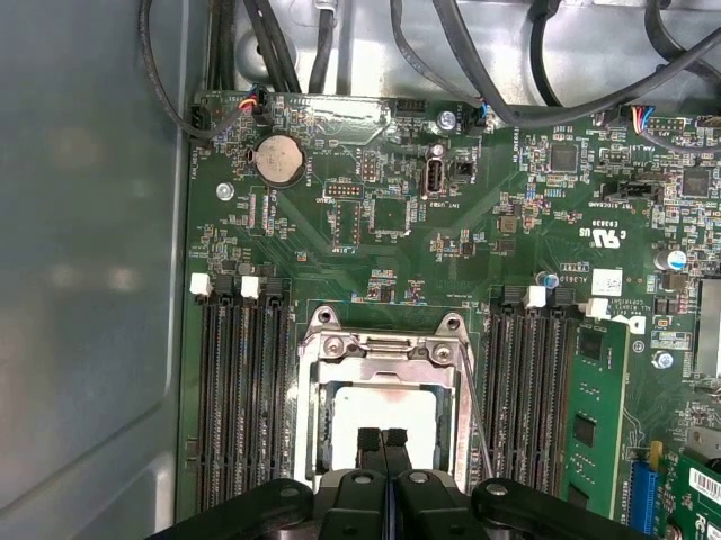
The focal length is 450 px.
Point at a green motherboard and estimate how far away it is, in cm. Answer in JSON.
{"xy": [399, 214], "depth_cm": 19.4}
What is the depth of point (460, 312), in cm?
19.5
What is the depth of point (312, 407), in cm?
19.4
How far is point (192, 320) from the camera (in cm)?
19.4
